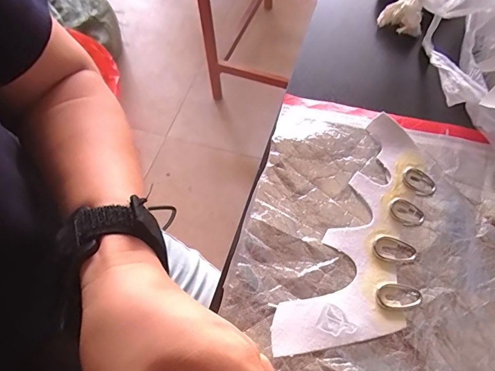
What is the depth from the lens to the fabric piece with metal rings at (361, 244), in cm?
30.2
